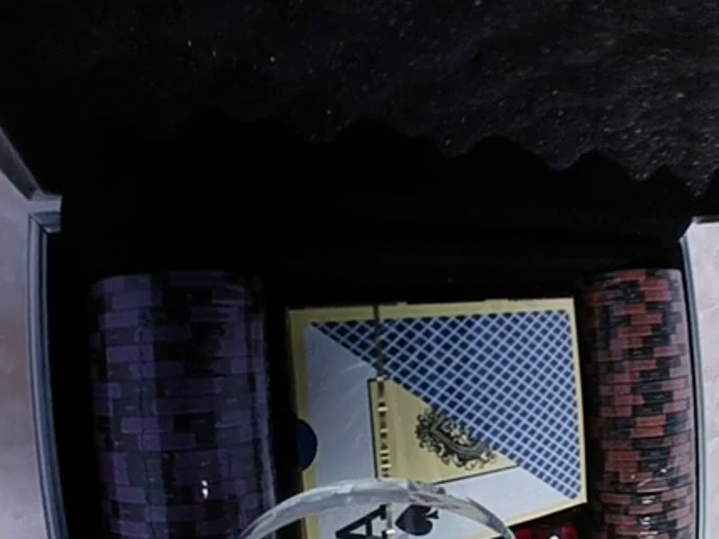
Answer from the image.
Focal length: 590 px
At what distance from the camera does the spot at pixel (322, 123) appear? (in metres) ~0.119 m.
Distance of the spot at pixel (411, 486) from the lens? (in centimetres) ~13.8 cm.
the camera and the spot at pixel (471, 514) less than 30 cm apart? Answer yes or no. Yes.
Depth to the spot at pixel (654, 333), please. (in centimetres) ~16.3 cm.
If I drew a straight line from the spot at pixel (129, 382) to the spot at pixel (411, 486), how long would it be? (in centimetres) ~7.2 cm.
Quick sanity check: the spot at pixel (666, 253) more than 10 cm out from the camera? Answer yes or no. Yes.
